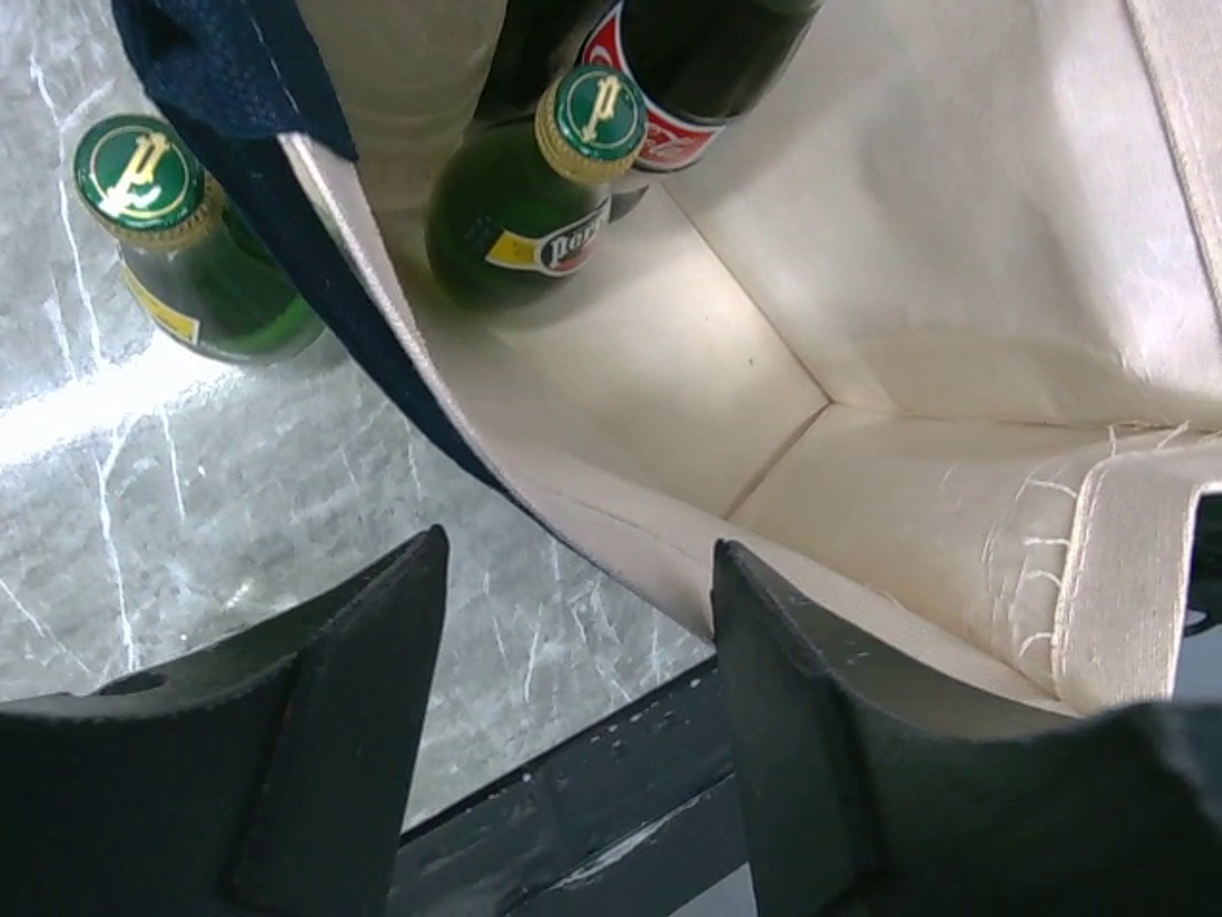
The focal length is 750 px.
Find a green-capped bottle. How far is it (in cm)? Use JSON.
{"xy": [210, 285], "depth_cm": 20.8}
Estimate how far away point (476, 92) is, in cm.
25.0
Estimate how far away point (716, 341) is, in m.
0.406
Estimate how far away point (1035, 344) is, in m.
0.271
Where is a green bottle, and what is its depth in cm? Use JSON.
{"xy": [520, 199], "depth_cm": 23.5}
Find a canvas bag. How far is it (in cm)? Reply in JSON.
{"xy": [898, 348], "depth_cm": 35.0}
